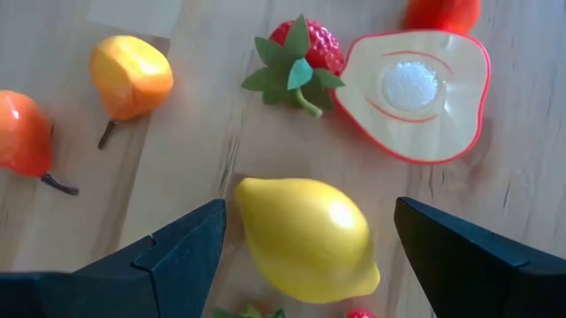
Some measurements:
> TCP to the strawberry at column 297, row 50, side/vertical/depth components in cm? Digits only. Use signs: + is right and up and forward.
-0.7, 5.6, 2.0
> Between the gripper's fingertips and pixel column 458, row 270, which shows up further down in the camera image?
pixel column 458, row 270
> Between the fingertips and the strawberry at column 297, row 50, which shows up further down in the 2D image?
the fingertips
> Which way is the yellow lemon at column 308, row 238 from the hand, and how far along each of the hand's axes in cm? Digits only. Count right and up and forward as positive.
-0.4, -0.4, -1.4
